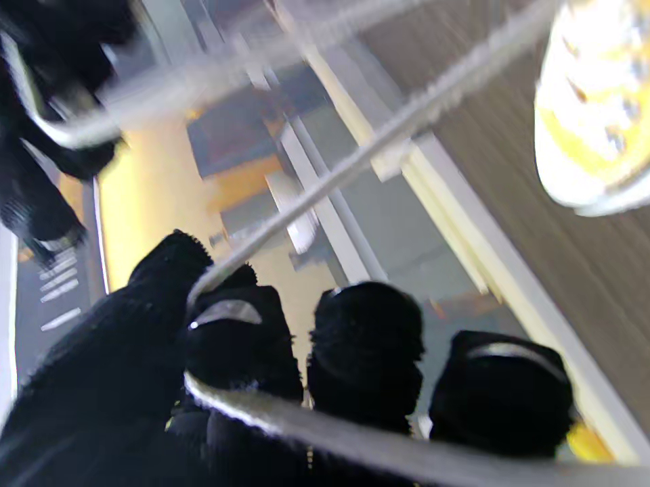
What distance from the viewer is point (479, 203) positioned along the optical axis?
451 mm

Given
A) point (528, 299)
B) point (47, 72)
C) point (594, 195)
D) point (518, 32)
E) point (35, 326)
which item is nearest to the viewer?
point (47, 72)

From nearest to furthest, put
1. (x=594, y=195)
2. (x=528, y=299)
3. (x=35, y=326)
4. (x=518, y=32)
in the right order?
(x=594, y=195) < (x=518, y=32) < (x=528, y=299) < (x=35, y=326)

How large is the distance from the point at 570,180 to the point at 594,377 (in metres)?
0.246

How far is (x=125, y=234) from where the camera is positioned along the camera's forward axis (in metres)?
0.579

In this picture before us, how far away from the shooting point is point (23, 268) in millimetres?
613

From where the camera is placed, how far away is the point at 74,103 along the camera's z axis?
134 millimetres

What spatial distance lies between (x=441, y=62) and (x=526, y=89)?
0.137 meters

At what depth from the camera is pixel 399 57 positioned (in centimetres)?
48.7

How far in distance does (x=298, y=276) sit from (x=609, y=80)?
15.15 inches

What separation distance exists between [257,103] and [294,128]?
0.313 ft

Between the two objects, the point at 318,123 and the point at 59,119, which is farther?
the point at 318,123

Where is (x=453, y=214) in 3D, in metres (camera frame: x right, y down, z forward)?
(0.152, -0.033, 0.466)

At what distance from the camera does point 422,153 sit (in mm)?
504

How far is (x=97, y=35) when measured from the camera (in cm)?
13.6

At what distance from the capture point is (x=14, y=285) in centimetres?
60.2

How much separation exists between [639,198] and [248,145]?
502mm

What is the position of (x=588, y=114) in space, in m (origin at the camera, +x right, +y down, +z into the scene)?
(0.106, -0.052, 0.166)

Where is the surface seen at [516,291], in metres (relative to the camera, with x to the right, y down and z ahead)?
(0.198, 0.051, 0.412)

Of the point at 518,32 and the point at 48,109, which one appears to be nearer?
the point at 48,109

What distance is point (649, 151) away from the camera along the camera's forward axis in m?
0.155

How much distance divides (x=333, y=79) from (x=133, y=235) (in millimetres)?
404

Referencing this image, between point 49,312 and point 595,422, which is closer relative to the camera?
point 595,422
